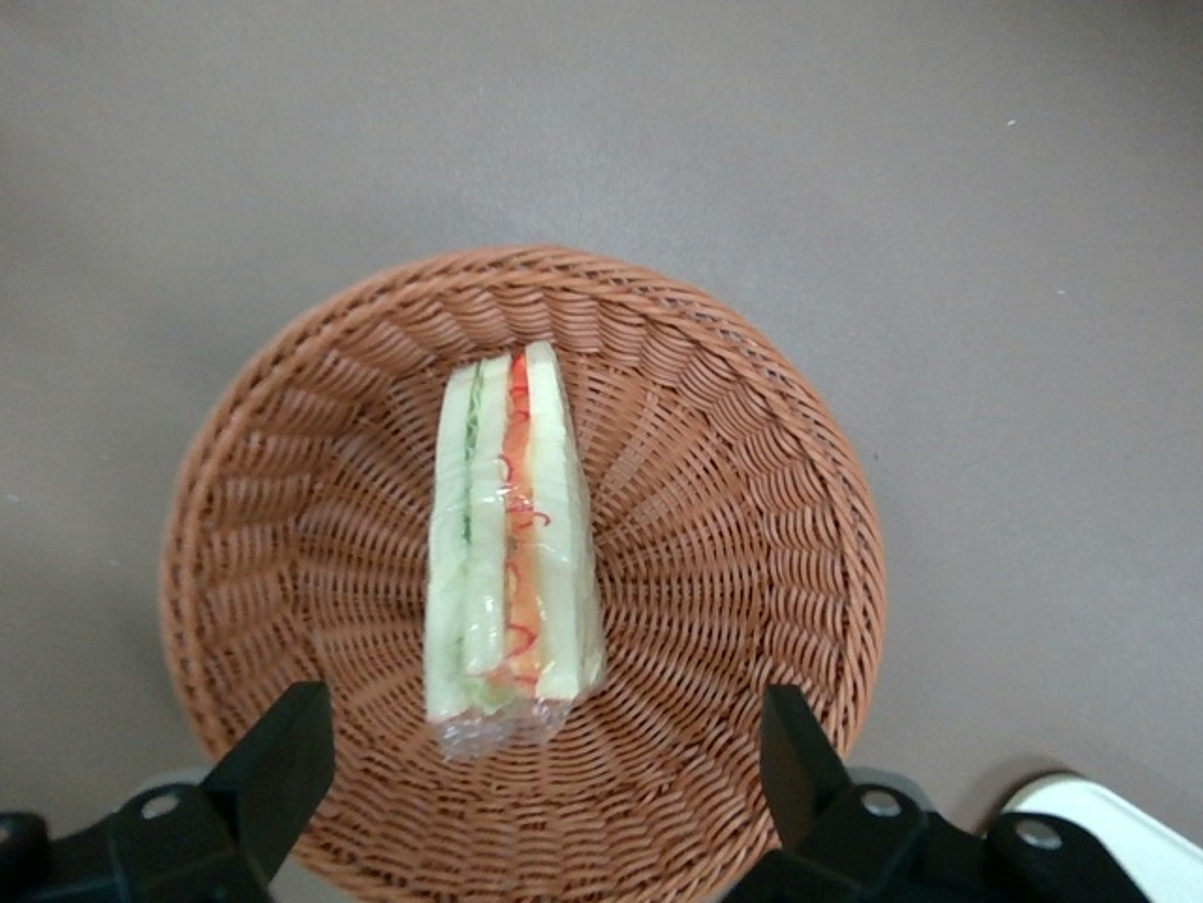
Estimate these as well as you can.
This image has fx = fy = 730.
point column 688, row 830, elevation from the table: 4.3 centimetres
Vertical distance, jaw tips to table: 18.4 centimetres
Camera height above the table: 33.8 centimetres
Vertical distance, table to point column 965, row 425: 0.0 centimetres
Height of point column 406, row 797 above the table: 2.4 centimetres
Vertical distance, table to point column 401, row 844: 3.8 centimetres
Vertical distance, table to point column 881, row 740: 0.0 centimetres
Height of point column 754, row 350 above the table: 5.7 centimetres
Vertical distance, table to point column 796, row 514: 3.5 centimetres
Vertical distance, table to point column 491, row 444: 6.8 centimetres
